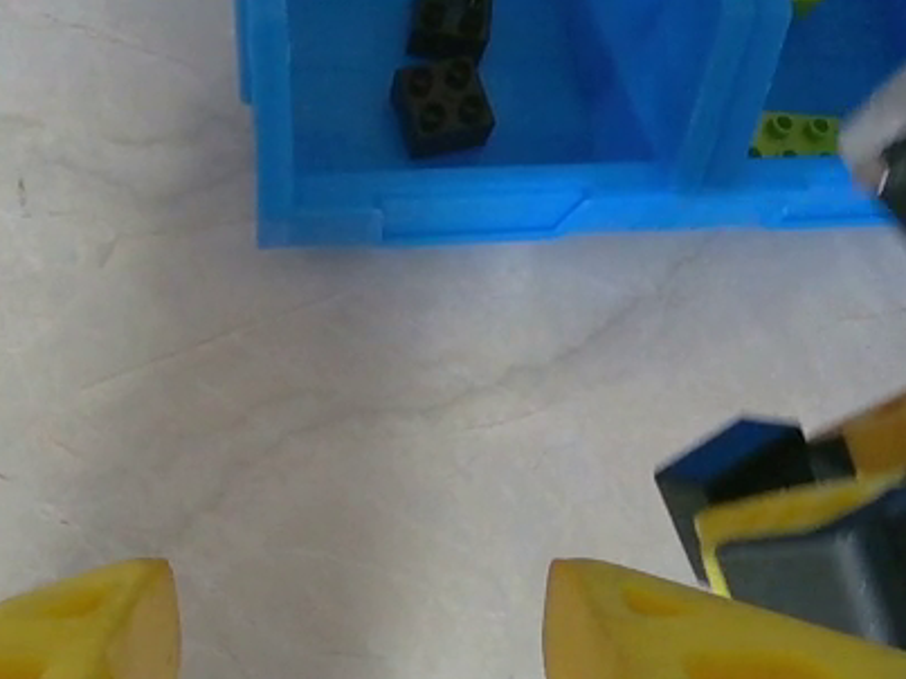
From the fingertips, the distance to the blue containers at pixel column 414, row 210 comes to 216mm.
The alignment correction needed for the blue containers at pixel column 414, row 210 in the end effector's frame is 20mm right and 40mm down.
